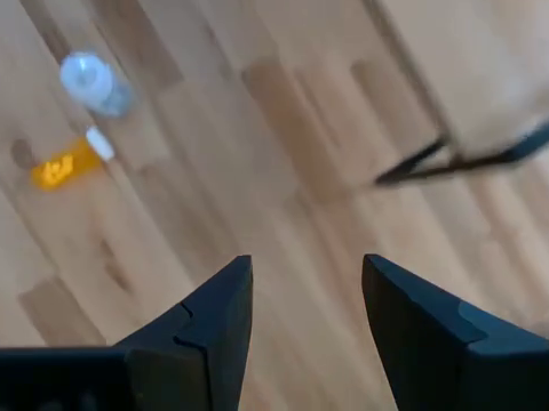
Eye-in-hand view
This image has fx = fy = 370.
Operator: Would a small pan to the left move the orange bottle seen at 81,159 closer to the edge of the picture?
Robot: no
Operator: Would the test x < width / 2 evaluate to true for the orange bottle seen at 81,159?
Robot: yes
